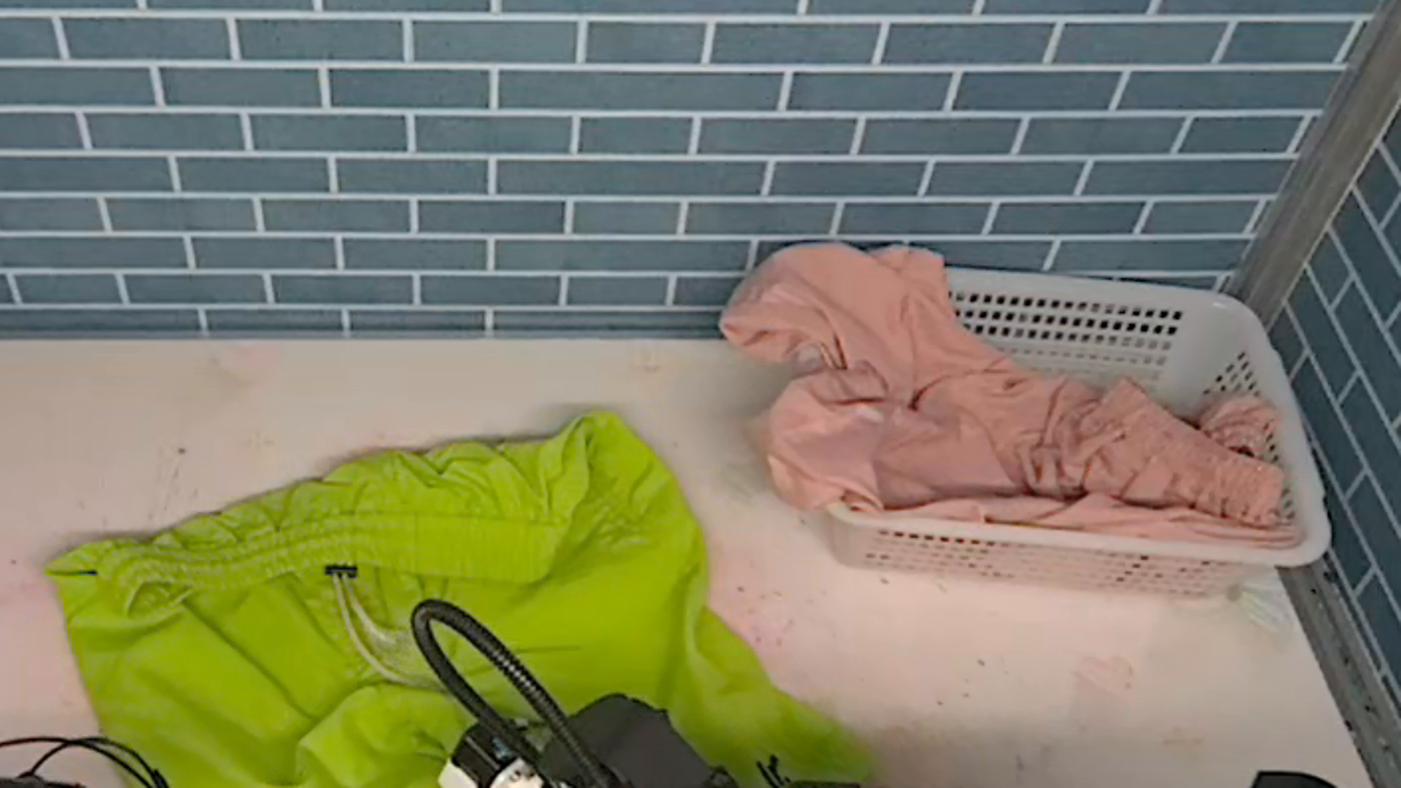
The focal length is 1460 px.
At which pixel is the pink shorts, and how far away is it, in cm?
(870, 394), 110.2 cm
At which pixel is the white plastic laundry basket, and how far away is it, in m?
(1201, 344), 1.149 m
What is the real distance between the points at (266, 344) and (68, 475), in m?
0.21
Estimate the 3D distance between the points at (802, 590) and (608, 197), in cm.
35.0
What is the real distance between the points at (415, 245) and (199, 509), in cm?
28.4
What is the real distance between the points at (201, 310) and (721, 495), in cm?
48.1
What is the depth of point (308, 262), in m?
1.24
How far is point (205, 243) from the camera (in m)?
1.22
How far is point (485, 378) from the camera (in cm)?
124.3
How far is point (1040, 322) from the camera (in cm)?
116.6
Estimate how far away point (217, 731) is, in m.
0.96
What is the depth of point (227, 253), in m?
1.23
